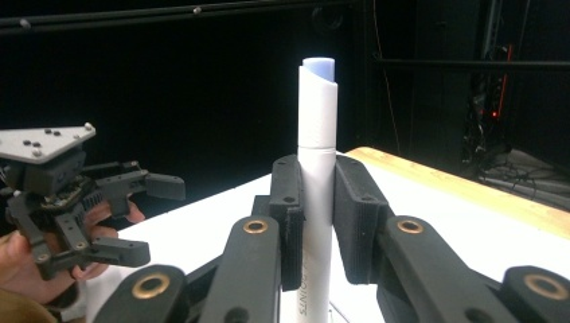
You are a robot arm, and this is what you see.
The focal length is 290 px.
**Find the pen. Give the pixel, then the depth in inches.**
(316, 135), 3.8 inches

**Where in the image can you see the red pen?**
Not in the image

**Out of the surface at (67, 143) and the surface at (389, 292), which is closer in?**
surface at (389, 292)

